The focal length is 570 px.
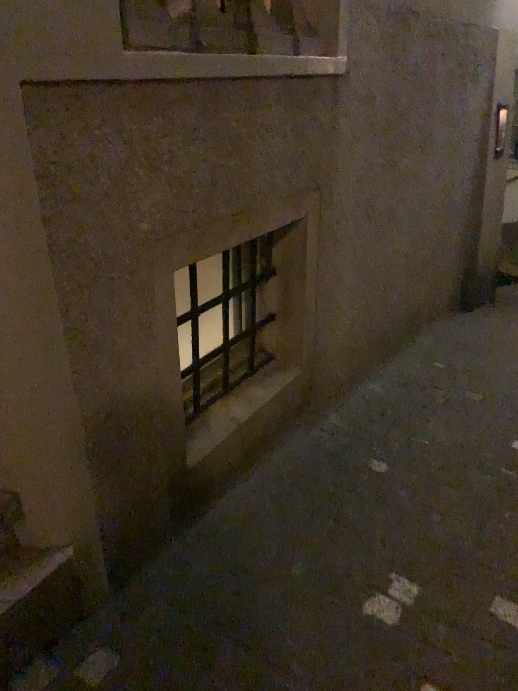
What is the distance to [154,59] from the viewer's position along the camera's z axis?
1.37 m

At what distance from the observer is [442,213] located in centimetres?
416

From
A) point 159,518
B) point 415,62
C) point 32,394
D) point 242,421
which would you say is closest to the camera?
point 32,394

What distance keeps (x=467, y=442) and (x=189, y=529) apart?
4.91ft

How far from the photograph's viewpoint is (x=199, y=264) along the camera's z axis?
1.98 metres

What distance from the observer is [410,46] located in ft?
9.36

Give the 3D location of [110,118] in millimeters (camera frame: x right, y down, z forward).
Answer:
(-335, -498, 1302)

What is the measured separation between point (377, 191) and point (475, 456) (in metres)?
1.37

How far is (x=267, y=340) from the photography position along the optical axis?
2.53 meters

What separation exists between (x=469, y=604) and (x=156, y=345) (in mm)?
1259

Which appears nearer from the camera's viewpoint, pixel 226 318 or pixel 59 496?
pixel 59 496

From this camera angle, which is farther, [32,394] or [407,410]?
[407,410]

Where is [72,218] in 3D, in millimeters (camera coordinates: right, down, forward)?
(-410, -264, 1269)

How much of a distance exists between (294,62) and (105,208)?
0.93 metres

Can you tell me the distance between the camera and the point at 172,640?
1562 mm

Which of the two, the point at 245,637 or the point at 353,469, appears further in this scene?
the point at 353,469

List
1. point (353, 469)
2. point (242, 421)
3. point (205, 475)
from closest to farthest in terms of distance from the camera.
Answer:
point (205, 475) < point (242, 421) < point (353, 469)

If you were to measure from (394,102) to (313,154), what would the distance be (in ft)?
3.03

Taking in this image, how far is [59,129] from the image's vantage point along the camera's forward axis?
1186mm

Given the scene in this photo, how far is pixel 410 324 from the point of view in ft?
13.3

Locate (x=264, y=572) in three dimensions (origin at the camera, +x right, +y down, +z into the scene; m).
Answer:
(0.02, 0.75, 1.83)

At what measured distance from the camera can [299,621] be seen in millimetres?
1663

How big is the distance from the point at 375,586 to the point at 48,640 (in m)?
0.98
